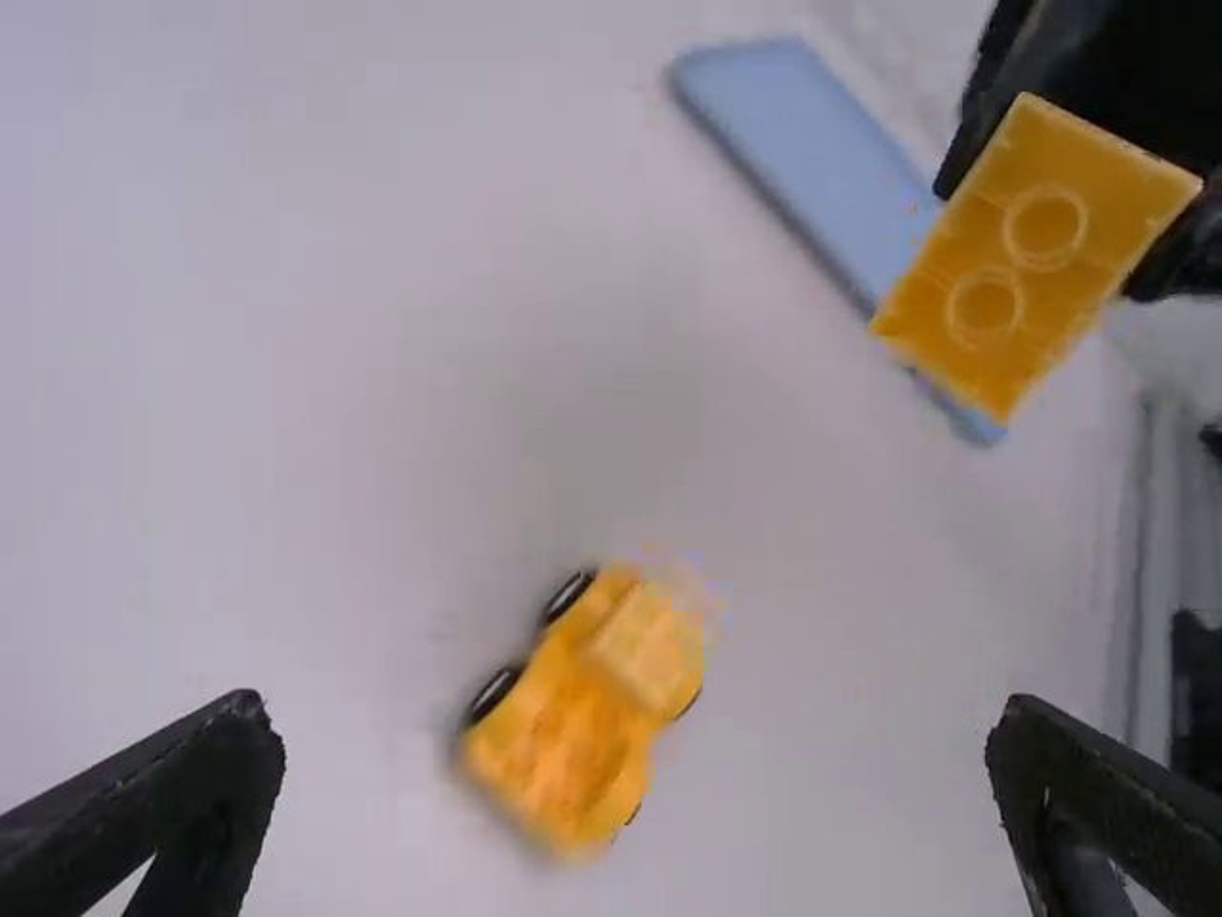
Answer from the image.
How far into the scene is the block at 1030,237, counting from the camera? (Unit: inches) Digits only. 4.8
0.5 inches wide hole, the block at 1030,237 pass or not No.
